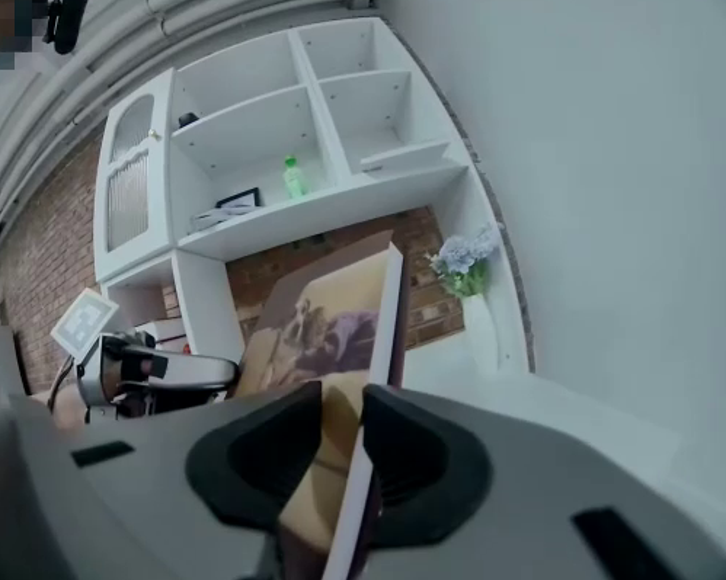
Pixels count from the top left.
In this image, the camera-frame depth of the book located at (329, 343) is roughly 5.2 inches.
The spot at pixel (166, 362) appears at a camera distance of 5.5 inches.
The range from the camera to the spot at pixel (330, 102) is 19.1 inches.
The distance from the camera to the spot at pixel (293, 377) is 5.2 inches.
